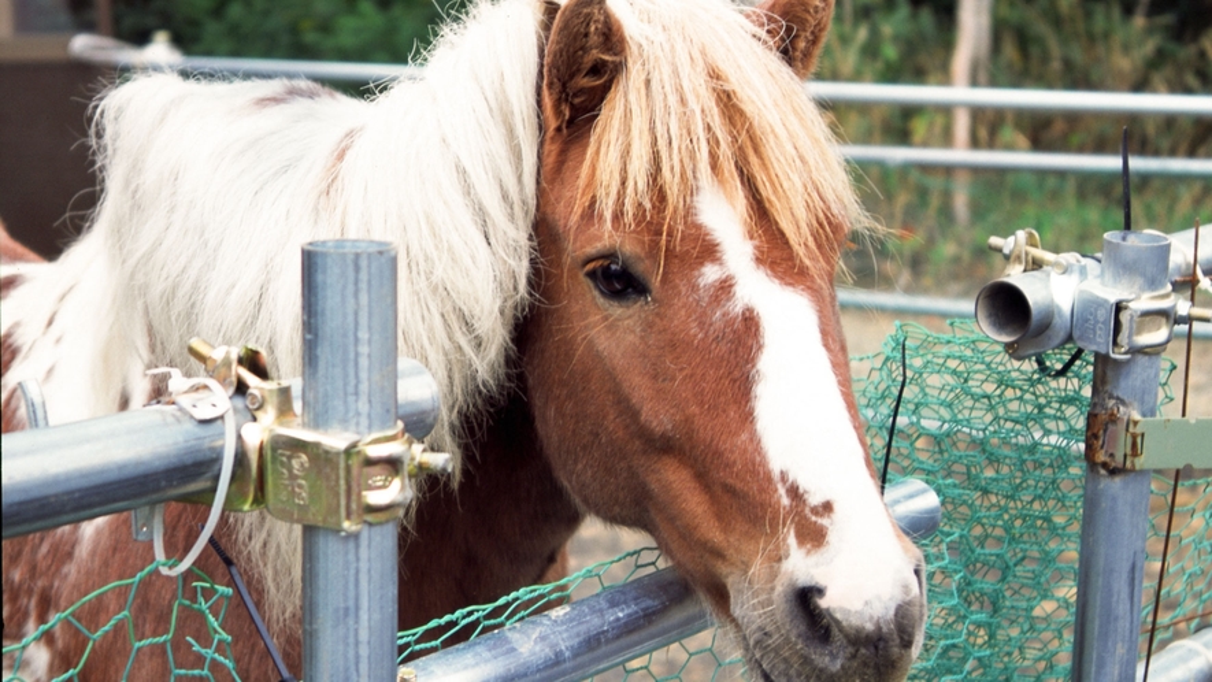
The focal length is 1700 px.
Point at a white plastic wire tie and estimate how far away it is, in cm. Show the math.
Pixel: (225, 471)
Endpoints: (186, 570), (208, 378)
Apparent size = √((208 − 186)² + (570 − 378)²) = 193 px
Real size ≈ 9.7 cm
Depth = focal length × real size ÷ apparent size = 1700 × 9.7 ÷ 193 = 85.4 cm
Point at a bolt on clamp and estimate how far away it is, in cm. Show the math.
Pixel: (312, 456)
Endpoints: (189, 349), (403, 508)
Apparent size = √((403 − 189)² + (508 − 349)²) = 267 px
Real size ≈ 13.3 cm
Depth = focal length × real size ÷ apparent size = 1700 × 13.3 ÷ 267 = 84.7 cm
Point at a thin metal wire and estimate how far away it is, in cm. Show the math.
Pixel: (893, 419)
Endpoints: (881, 493), (905, 337)
Apparent size = √((905 − 881)² + (493 − 337)²) = 158 px
Real size ≈ 11.6 cm
Depth = focal length × real size ÷ apparent size = 1700 × 11.6 ÷ 158 = 124.8 cm
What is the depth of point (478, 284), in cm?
120.5
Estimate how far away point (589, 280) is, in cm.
121.9
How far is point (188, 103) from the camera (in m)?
1.372
